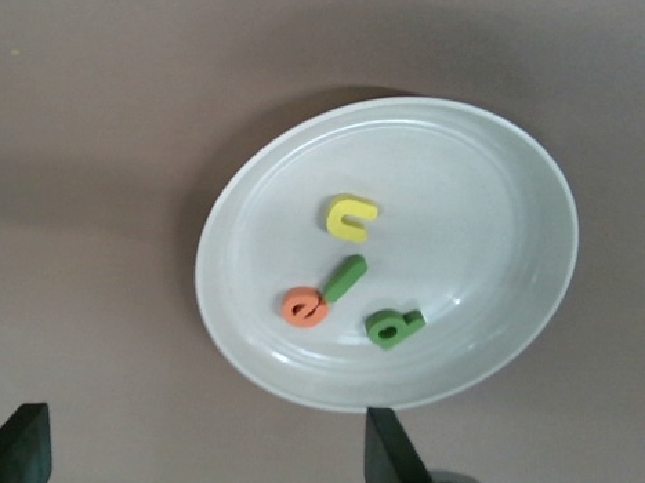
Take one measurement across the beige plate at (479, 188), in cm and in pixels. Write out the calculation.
Physical size ≈ 19.6 cm
Edge pixels: (206, 327), (567, 183)
Apparent size = √((567 − 206)² + (327 − 183)²) = 389 px
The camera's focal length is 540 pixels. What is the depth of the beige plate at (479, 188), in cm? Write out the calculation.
Depth = focal length × physical size / apparent size = 540 × 19.6 / 389 = 27.2 cm
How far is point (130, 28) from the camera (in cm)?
24.1
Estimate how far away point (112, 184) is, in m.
0.279
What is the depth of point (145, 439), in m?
0.378
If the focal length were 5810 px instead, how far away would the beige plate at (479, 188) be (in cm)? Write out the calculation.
Depth = focal length × physical size / apparent size = 5810 × 19.6 / 389 = 292.7 cm
